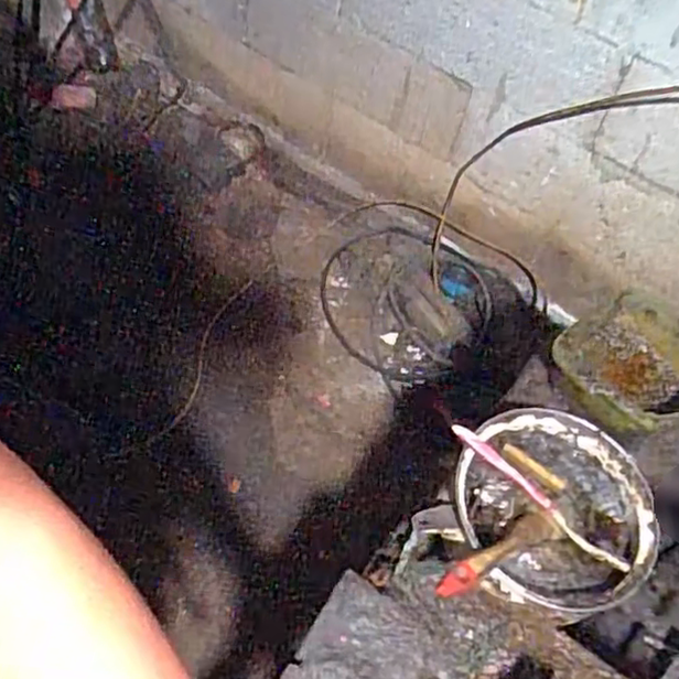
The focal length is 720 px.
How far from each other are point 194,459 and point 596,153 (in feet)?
3.225

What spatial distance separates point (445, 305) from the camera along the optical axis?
1647 mm

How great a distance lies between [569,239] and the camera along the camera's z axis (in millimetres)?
1498

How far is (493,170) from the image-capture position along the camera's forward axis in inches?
58.98

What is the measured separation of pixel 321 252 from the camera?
1.749 m

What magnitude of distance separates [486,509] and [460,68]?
1.026m

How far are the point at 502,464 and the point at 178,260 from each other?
3.937ft

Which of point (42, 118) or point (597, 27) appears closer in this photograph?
point (597, 27)

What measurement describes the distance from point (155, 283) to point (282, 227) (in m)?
0.336

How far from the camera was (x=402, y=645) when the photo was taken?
1.942ft

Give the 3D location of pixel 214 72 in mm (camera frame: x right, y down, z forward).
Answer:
(-330, -705, 1893)

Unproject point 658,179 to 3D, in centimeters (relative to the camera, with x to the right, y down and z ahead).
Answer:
(56.8, -28.6, 127.9)

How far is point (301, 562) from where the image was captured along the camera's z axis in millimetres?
1365

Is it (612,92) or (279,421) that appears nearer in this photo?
(612,92)

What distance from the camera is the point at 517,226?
5.123 ft

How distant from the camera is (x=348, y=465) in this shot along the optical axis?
147.5 cm

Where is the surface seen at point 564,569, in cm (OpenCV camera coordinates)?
(19.9, 20.3, 63.5)

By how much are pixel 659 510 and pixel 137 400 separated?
1.090 m

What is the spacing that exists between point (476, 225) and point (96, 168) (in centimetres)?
94.4

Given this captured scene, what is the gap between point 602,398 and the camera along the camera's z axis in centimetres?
69.0

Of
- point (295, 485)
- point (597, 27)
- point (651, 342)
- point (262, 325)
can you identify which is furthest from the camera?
point (262, 325)

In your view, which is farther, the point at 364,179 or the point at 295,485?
the point at 364,179

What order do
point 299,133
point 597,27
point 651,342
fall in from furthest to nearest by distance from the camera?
point 299,133
point 597,27
point 651,342
